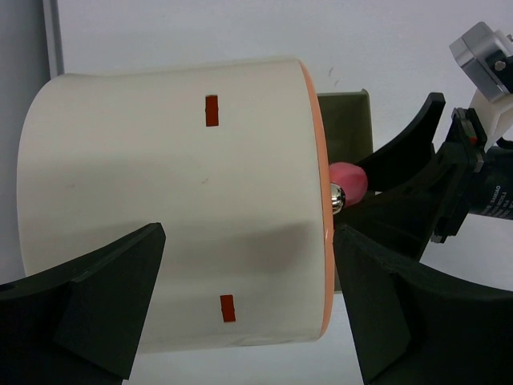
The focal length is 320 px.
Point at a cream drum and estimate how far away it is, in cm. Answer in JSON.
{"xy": [160, 184], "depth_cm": 16.8}
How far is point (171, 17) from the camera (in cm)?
40.8
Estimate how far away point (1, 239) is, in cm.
39.6
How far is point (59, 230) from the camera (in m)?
0.17
